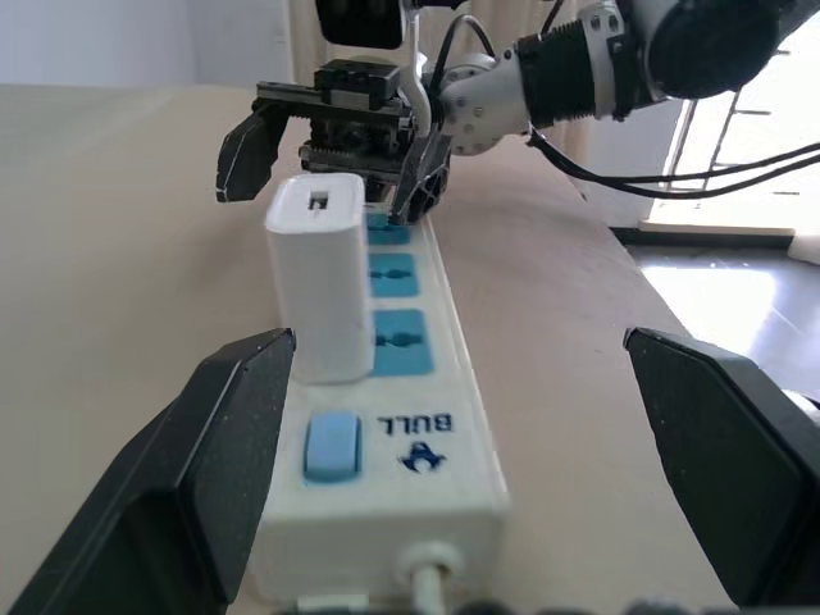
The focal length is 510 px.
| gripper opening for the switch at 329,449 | 0.013 m |
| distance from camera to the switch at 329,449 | 0.117 m |
